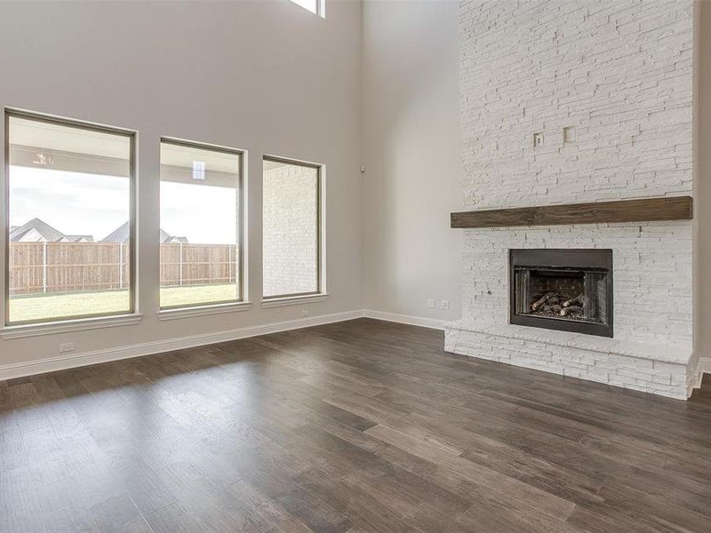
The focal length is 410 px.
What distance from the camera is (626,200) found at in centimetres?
368

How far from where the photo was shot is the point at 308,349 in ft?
15.3

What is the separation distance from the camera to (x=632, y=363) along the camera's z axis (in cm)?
342

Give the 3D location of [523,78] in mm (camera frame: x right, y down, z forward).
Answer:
(1783, -2007, 4437)

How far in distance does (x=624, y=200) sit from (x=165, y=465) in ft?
13.4

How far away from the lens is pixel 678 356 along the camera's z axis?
328 cm

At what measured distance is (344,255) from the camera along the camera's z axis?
6588mm

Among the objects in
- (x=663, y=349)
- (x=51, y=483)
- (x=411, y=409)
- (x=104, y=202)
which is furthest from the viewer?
(x=104, y=202)

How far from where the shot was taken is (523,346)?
4.05 m

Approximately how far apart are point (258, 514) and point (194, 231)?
152 inches

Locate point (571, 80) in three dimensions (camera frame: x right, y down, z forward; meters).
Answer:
(2.13, -1.84, 4.11)

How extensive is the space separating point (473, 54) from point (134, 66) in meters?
3.78

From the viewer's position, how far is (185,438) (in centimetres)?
246

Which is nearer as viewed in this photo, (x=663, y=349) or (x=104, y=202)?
(x=663, y=349)

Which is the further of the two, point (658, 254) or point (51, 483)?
point (658, 254)

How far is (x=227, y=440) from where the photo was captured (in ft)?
8.01

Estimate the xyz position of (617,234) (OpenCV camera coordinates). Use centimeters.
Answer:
(241, -30, 387)

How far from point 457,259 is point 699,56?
10.2ft

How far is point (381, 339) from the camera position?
5178 millimetres

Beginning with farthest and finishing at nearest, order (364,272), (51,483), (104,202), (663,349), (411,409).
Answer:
(364,272)
(104,202)
(663,349)
(411,409)
(51,483)

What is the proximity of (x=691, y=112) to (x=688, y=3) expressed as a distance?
0.89 meters

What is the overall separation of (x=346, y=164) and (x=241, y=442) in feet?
16.5

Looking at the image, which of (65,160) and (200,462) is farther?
(65,160)
